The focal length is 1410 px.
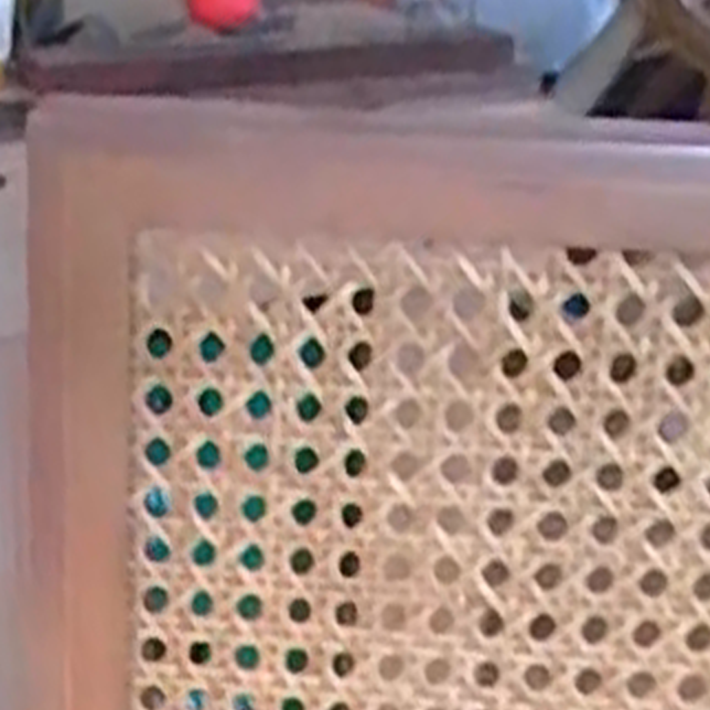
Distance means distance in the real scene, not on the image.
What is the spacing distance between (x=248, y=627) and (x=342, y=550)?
1.66 inches

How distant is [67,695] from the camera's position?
48.2 centimetres

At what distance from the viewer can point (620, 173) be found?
17.18 inches

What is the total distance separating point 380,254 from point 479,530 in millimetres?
96

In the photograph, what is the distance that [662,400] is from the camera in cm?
45.2

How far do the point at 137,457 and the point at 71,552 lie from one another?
45mm

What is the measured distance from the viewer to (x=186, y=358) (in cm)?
44.9

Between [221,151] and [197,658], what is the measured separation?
170 mm

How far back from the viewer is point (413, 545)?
18.17 inches

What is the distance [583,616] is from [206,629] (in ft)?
0.410

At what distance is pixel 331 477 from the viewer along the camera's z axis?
1.498ft

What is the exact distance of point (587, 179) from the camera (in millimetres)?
436

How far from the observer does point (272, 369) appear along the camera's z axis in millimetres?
449

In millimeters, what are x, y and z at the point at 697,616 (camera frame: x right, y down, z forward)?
(111, 85, 465)

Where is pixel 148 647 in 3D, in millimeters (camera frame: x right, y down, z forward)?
(-70, 100, 471)

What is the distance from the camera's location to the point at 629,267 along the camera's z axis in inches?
17.48

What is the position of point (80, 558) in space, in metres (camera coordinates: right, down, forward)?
(-0.094, 0.070, 0.472)
